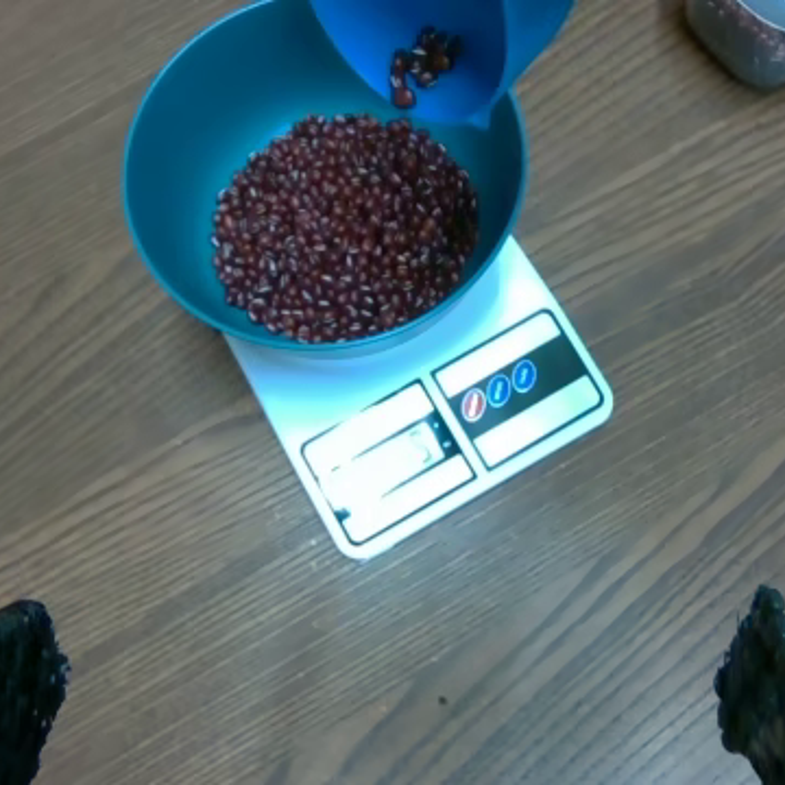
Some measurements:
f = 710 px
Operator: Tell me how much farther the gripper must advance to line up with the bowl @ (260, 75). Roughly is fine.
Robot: Around 30cm.
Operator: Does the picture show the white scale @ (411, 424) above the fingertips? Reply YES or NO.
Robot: YES.
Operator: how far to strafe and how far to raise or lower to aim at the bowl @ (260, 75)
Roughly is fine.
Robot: Left by 7cm, up by 6cm.
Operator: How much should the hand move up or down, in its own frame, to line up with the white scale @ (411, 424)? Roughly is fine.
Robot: Down by 9cm.
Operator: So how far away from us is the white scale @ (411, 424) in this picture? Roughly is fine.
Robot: Around 34cm.
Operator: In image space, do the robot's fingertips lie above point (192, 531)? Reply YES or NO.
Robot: NO.
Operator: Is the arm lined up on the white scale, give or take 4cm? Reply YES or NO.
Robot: NO.
